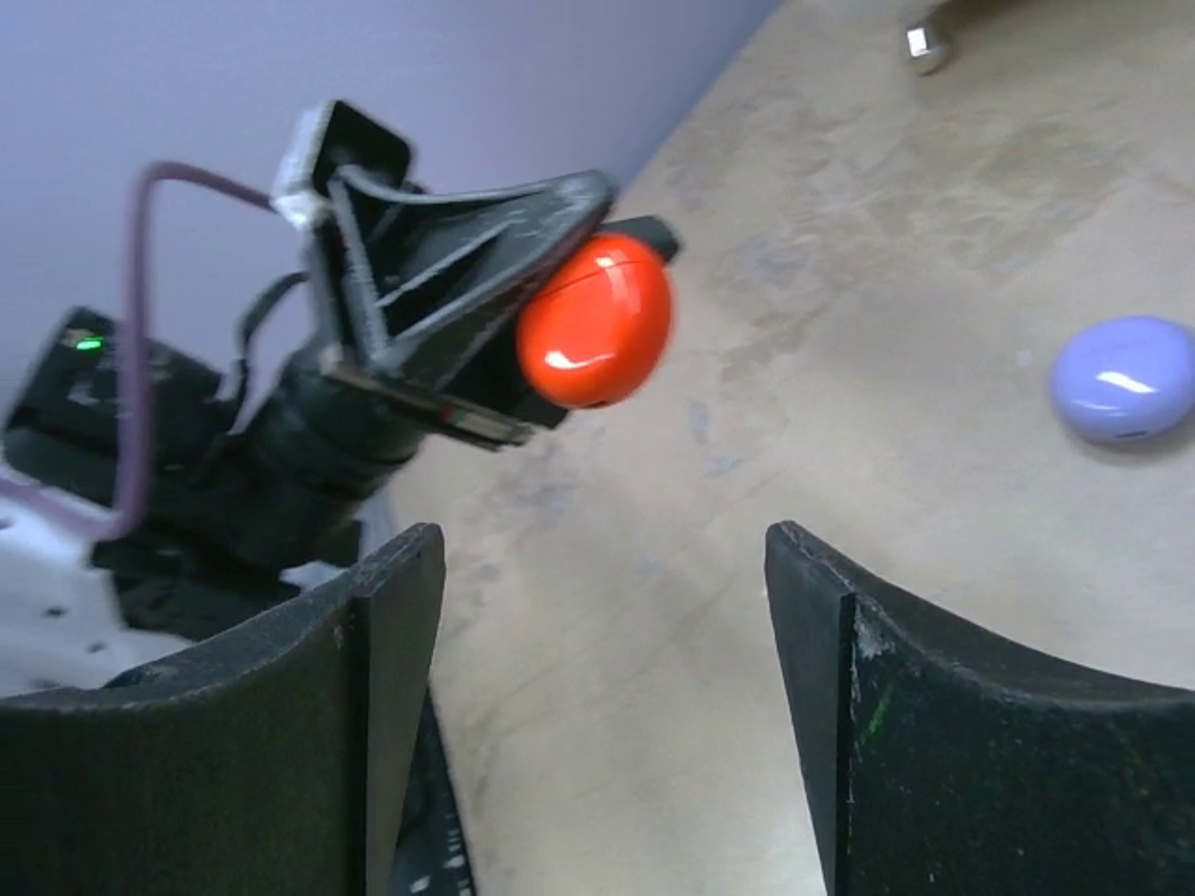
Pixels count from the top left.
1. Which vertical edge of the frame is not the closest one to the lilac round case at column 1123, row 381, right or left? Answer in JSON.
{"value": "left"}
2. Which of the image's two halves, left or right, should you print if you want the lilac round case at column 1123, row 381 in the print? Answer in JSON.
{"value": "right"}
